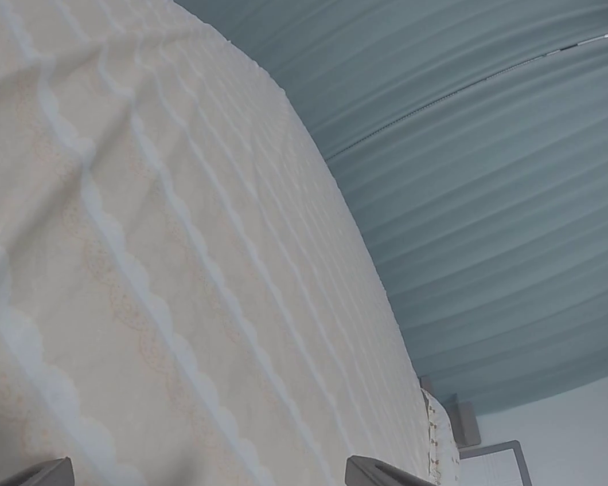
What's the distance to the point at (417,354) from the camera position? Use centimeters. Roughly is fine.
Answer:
about 168 centimeters
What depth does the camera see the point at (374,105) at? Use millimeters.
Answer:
about 1505 millimeters
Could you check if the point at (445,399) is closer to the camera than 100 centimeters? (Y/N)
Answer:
N
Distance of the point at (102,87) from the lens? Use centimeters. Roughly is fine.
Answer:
about 20 centimeters
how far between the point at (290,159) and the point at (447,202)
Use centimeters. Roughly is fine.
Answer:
about 112 centimeters
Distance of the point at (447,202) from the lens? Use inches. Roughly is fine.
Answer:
about 60 inches
